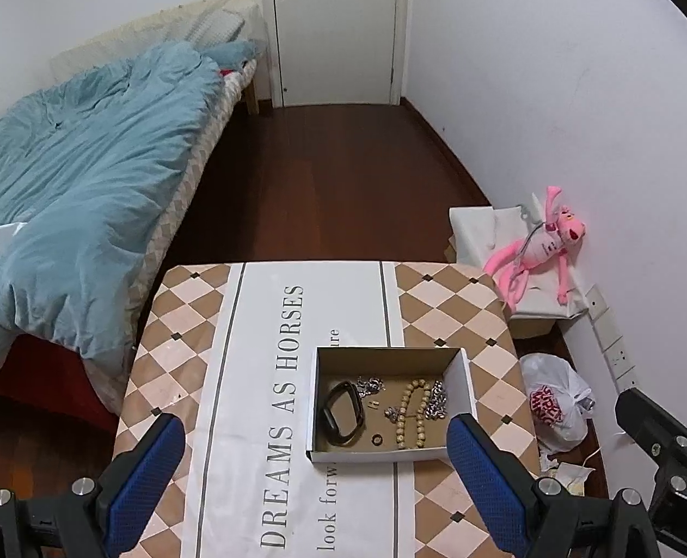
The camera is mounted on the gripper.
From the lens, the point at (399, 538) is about 28.5 cm away.
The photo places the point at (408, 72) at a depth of 204.2 cm.
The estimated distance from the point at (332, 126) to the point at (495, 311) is 181.4 cm.
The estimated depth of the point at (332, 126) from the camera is 197.1 cm.
